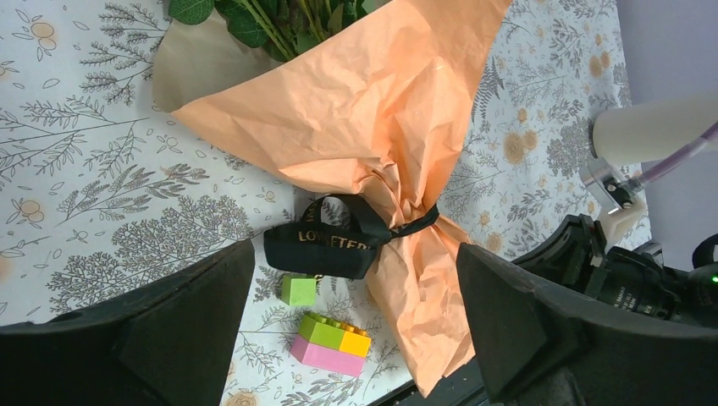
**Is the robot's tool lined up with the paper near 347,122, allowing 4 cm of error? Yes or no?**
yes

**Looking down the gripper's axis, how far ahead of the tips is the paper near 347,122? Use centimetres. A rough figure will do. Leave out the unit.**
12

